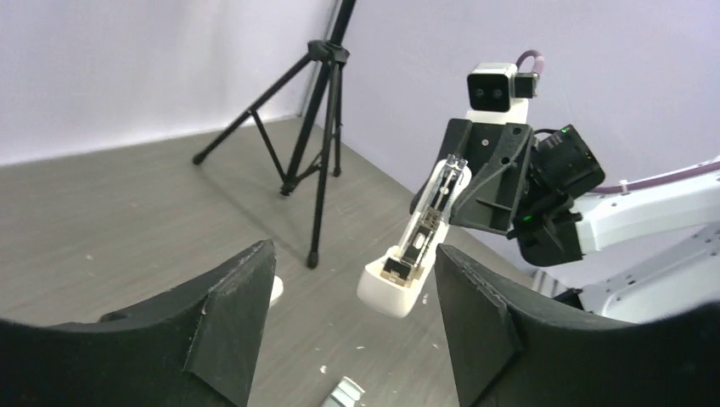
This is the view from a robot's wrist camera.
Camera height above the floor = 41.6 cm
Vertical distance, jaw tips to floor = 32.0 cm
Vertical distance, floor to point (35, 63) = 14.0 cm
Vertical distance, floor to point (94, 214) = 0.0 cm
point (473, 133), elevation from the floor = 31.6 cm
